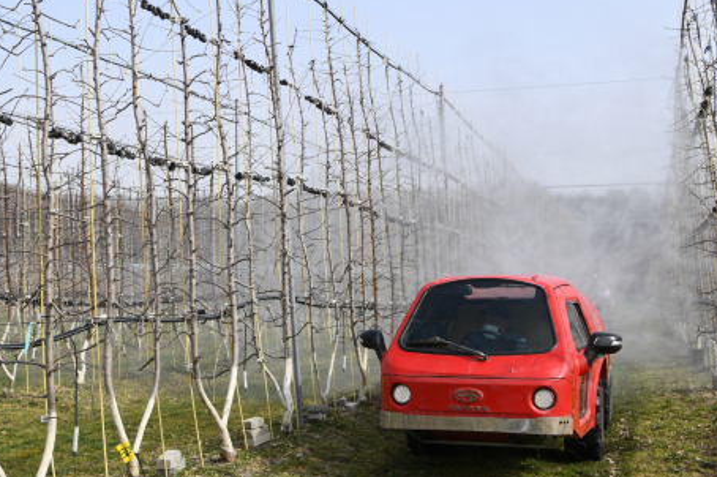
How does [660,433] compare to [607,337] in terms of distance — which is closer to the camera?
[607,337]

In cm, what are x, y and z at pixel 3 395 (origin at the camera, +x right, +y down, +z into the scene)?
(-673, 299, 1423)

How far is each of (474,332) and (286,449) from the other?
2735 mm

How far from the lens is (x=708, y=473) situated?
25.0 ft

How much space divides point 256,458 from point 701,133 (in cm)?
953

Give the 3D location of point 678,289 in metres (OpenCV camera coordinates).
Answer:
(10.63, 1.72, 25.12)

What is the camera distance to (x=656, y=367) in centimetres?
1787

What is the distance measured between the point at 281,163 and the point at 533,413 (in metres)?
4.72

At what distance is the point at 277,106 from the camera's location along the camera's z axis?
10039mm

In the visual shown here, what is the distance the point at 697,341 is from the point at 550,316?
11.7 m

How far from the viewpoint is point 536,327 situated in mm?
7997

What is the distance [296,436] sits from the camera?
9.60m

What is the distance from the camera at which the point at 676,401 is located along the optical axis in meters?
12.2

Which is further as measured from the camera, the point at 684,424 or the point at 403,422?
the point at 684,424

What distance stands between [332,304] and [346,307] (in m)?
1.37

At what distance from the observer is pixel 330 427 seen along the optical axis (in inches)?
407

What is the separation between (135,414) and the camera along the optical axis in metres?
12.8

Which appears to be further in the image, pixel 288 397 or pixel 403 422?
pixel 288 397

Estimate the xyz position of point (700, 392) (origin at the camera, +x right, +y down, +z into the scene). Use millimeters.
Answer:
(5991, 2702, 13170)

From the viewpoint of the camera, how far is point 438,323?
27.3 ft

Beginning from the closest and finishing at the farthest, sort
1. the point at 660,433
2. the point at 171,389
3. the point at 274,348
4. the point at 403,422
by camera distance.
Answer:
the point at 403,422 → the point at 660,433 → the point at 171,389 → the point at 274,348

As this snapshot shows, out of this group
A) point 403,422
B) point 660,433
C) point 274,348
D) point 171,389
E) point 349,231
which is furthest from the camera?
point 274,348

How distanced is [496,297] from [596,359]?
1.29 meters
